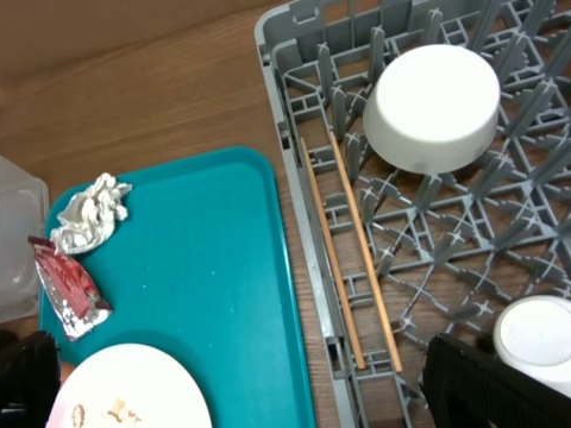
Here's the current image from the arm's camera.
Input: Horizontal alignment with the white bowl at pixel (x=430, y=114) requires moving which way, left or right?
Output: right
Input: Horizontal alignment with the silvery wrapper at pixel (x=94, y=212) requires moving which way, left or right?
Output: left
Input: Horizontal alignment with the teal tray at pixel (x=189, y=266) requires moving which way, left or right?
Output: left
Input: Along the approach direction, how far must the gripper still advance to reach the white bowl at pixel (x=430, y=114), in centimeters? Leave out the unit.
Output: 25.9
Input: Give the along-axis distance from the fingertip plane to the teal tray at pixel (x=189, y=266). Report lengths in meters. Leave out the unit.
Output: 0.301
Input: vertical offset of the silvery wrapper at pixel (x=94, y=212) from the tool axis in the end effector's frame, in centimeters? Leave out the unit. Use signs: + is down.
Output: 12.1
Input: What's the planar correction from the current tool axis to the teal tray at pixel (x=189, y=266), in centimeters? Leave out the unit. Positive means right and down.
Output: -6.0, 16.7
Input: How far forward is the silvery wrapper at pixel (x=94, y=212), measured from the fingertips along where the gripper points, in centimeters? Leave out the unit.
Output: 34.8
